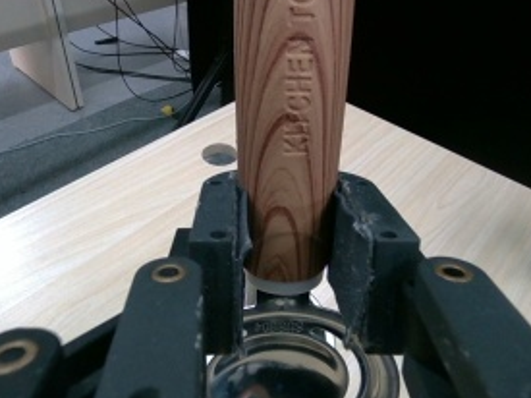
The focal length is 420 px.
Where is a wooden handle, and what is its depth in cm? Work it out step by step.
Position in the image: (296, 109)
Edge pixels: (236, 113), (342, 113)
Size in the image = 342 − 236 = 106 px
True size ≈ 2.3 cm
Distance from the camera = focal length × true size ÷ size in the image = 420 × 2.3 ÷ 106 = 9.1 cm
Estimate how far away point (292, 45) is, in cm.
8.4
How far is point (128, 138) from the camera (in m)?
1.62
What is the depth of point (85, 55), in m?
2.09
